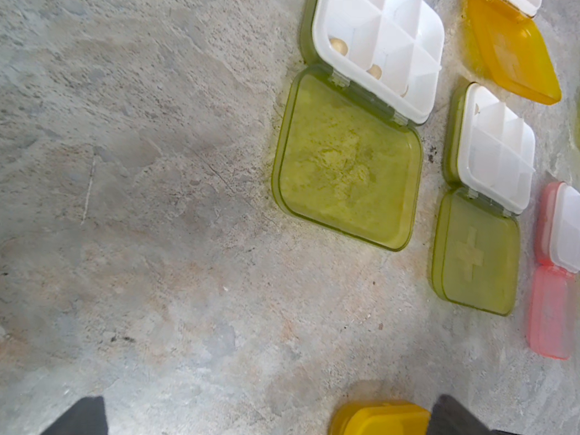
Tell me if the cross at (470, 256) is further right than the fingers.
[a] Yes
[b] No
a

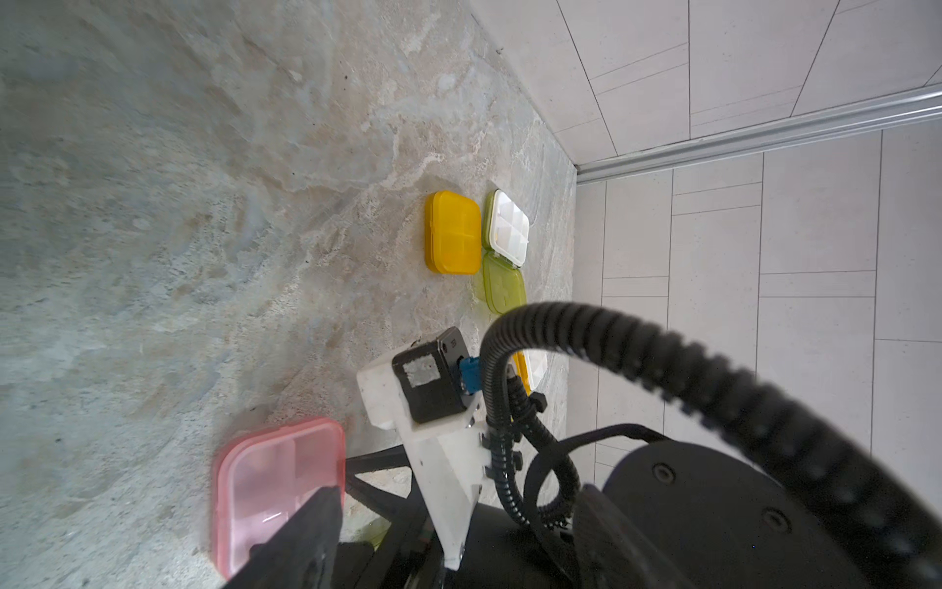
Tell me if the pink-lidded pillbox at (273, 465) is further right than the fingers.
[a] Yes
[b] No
b

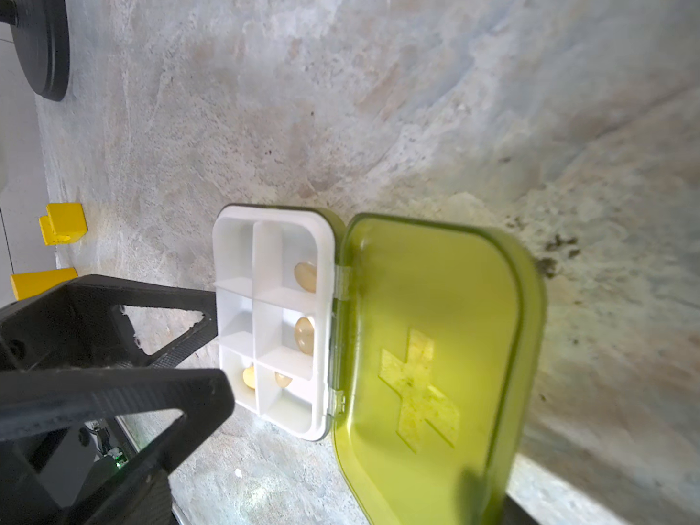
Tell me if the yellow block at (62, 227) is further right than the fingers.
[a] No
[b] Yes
a

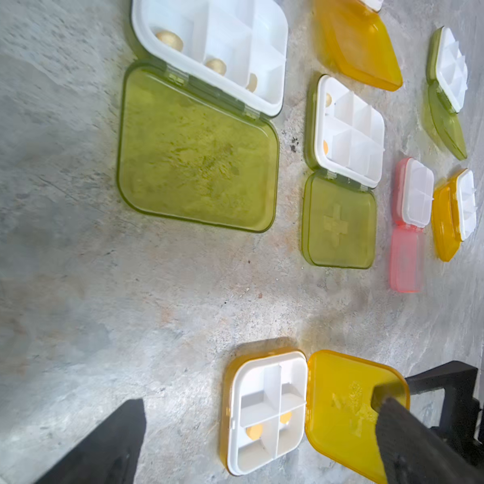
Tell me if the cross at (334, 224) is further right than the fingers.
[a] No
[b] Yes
b

